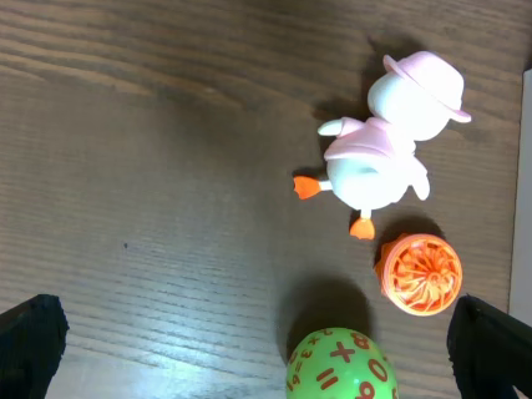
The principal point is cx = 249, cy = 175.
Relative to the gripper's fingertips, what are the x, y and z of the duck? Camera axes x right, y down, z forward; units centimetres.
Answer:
(7.4, -3.8, 13.9)
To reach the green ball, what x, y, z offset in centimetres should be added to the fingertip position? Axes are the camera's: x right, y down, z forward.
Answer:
(5.0, 7.0, 12.4)
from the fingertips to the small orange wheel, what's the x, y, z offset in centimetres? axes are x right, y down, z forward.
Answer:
(10.9, 2.6, 16.1)
